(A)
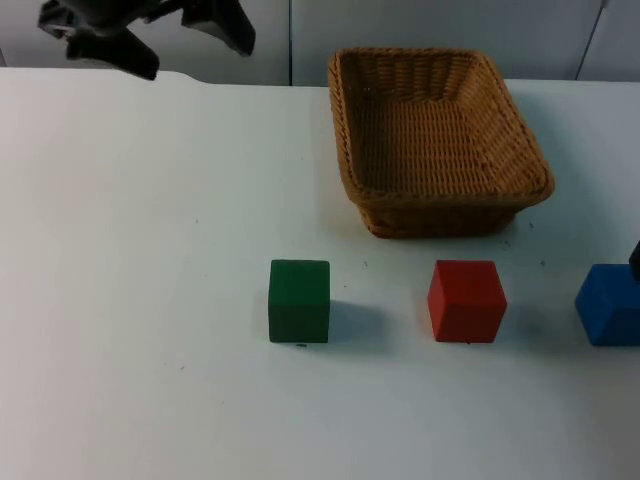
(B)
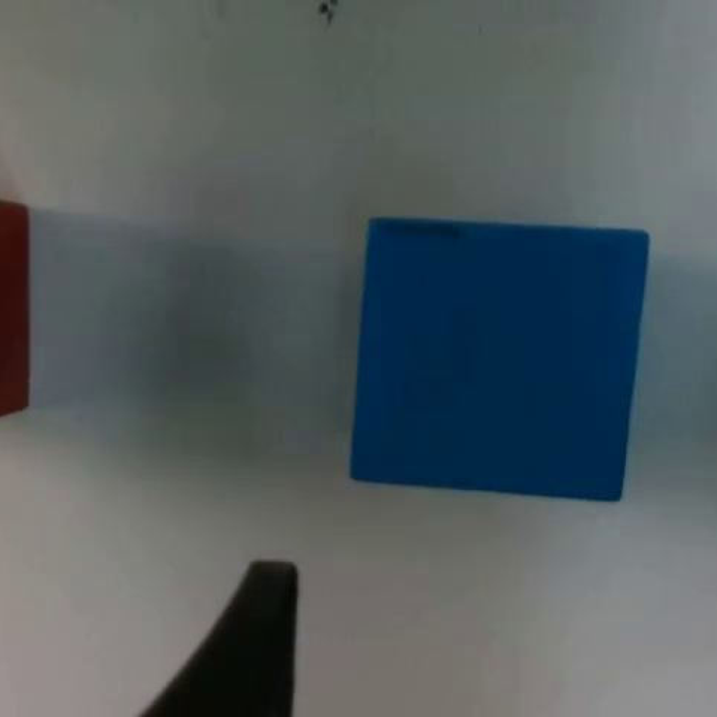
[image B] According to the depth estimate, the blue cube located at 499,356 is 164 millimetres from the camera.
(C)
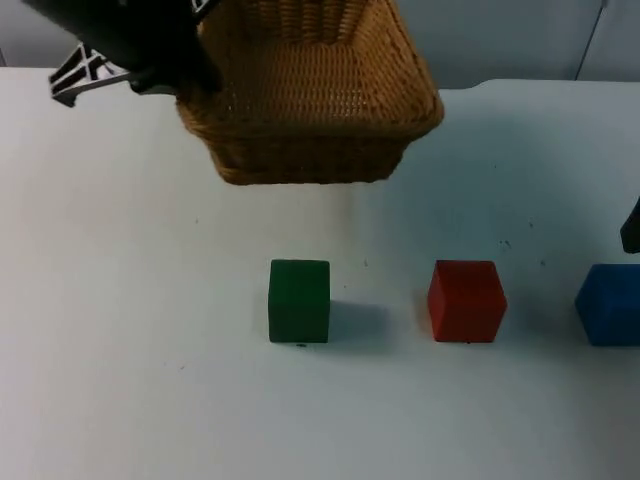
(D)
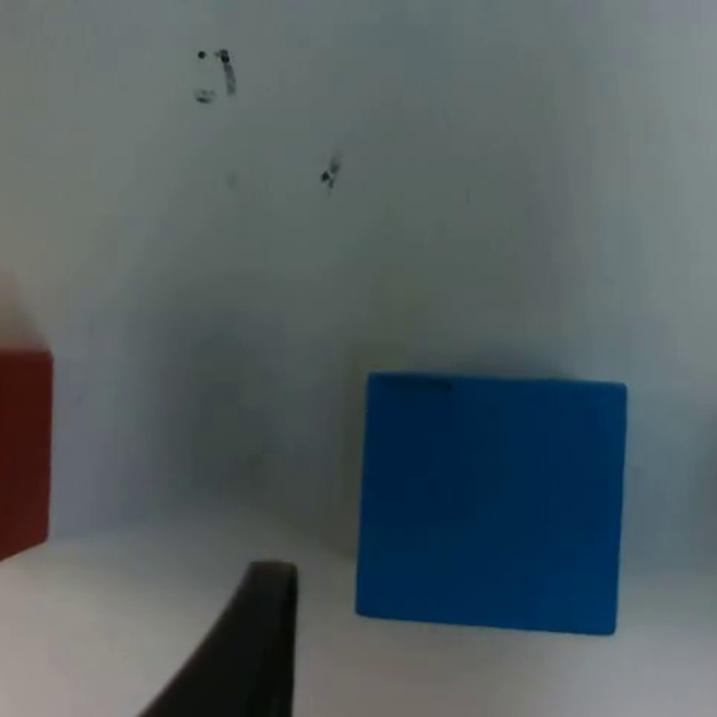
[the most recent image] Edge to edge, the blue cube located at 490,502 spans 49 millimetres.
